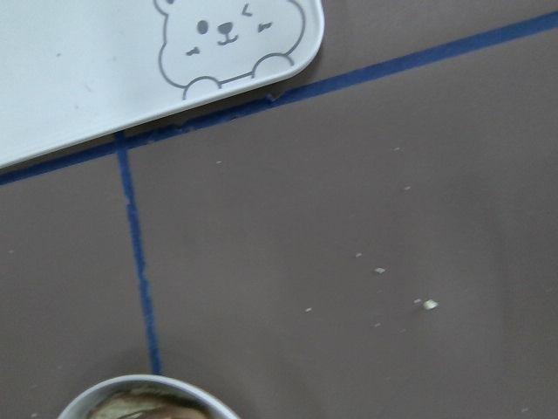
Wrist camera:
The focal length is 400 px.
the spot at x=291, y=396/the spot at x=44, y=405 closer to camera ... the spot at x=291, y=396
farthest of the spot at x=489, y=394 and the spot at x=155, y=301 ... the spot at x=155, y=301
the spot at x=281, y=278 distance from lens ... 29.6 cm
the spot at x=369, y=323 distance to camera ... 27.9 cm
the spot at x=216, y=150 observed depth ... 30.9 cm
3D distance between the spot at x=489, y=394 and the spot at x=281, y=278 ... 15.5 cm
